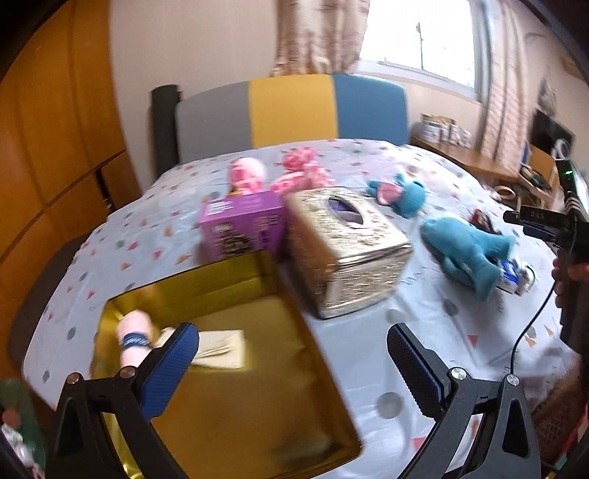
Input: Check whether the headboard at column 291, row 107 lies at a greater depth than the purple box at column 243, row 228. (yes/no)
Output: yes
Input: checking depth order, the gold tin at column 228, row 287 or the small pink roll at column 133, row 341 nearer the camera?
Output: small pink roll
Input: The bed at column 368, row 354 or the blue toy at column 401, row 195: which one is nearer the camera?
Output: bed
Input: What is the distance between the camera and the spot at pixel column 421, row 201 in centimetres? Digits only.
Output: 43.2
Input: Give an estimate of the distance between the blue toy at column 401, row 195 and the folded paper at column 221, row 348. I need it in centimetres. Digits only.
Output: 46.0
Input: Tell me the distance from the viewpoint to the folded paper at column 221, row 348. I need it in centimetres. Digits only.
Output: 23.9
